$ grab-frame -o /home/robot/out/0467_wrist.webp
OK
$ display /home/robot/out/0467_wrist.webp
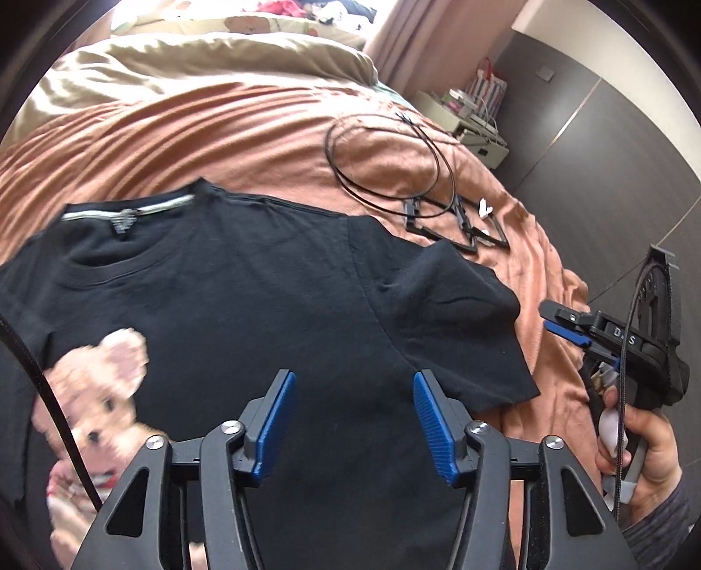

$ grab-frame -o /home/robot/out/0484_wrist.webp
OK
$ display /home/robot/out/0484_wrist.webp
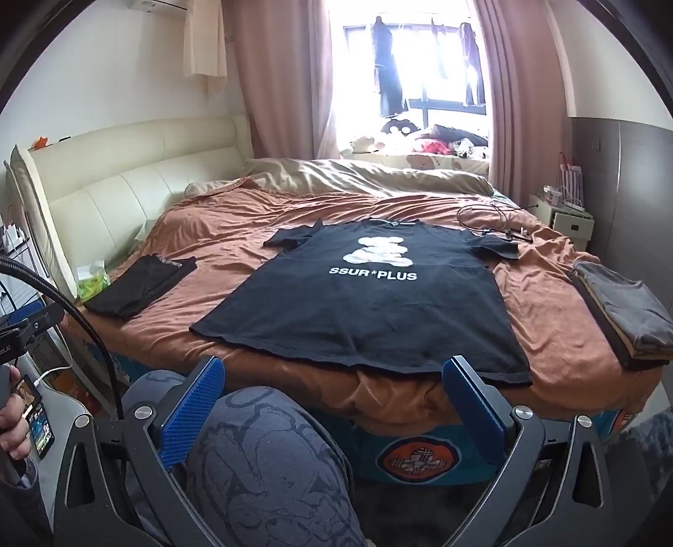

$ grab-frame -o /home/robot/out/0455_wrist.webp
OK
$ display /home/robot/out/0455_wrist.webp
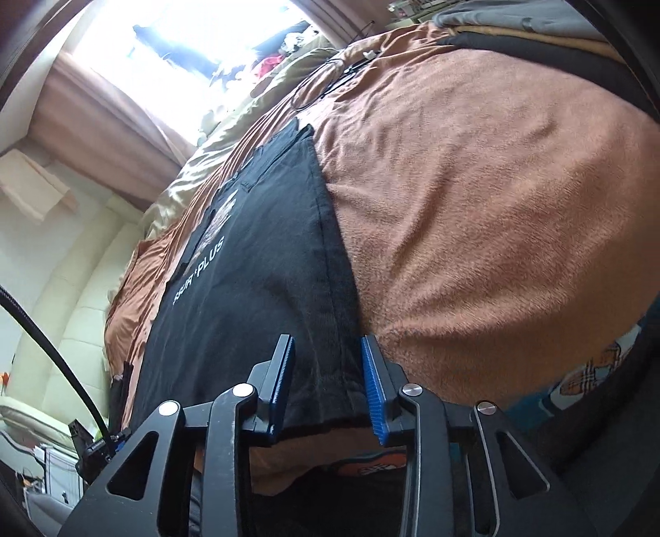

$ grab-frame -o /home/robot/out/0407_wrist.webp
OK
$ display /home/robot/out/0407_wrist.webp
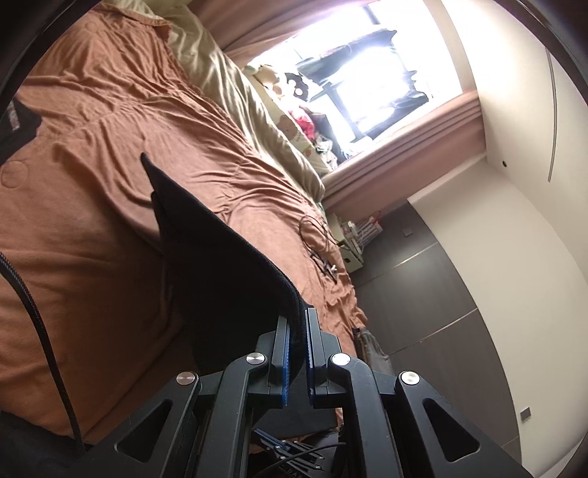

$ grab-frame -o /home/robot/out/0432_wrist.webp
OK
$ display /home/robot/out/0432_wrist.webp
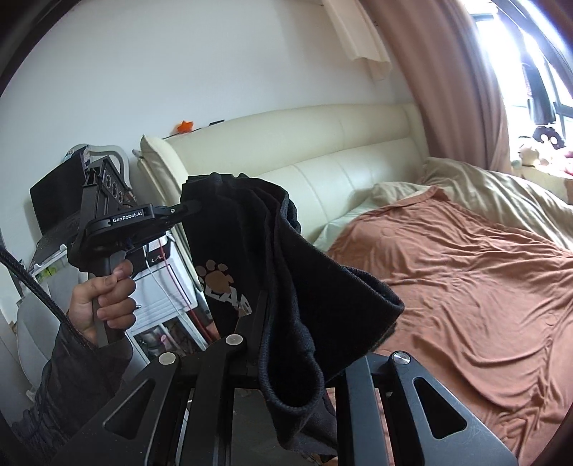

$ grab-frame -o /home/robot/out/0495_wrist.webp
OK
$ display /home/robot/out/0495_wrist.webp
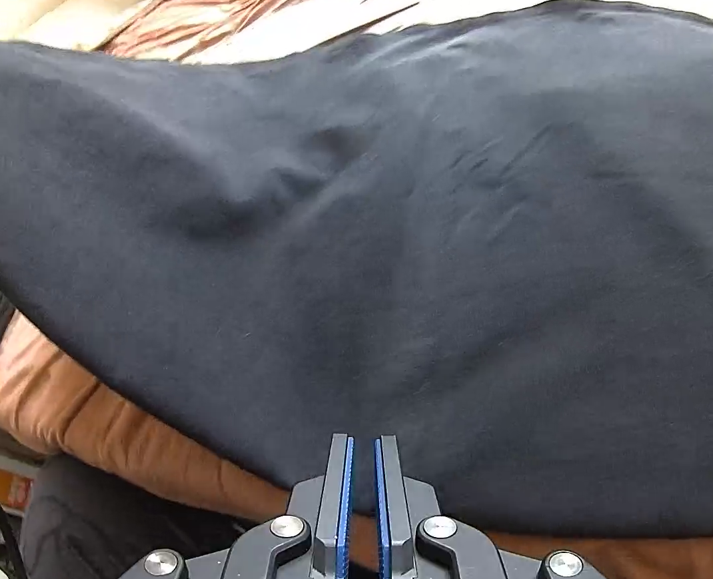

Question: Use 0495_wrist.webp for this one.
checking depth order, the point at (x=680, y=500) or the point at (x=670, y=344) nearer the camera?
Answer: point at (x=680, y=500)

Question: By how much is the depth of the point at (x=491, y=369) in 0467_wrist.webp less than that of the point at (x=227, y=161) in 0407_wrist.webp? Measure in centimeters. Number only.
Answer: 44.4

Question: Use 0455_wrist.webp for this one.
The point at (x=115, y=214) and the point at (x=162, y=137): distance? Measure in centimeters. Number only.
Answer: 70.7

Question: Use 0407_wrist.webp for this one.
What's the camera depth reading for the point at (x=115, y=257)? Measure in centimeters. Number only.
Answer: 22.7

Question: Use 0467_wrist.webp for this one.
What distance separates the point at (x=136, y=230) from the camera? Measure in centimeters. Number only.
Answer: 18.6

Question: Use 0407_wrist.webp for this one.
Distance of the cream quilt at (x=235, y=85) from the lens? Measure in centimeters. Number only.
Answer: 84.9

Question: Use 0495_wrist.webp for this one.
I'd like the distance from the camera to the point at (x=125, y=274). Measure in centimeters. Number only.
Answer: 14.8

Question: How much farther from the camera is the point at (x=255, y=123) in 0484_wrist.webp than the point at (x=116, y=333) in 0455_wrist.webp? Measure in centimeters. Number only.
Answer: 92.6

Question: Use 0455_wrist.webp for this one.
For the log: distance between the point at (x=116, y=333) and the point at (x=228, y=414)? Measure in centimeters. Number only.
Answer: 110.3

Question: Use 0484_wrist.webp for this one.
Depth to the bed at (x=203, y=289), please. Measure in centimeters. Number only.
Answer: 57.3

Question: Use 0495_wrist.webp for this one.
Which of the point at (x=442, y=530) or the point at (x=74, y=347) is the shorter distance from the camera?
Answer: point at (x=442, y=530)

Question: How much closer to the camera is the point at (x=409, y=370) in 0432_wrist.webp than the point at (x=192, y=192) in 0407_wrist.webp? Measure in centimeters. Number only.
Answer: 39.6

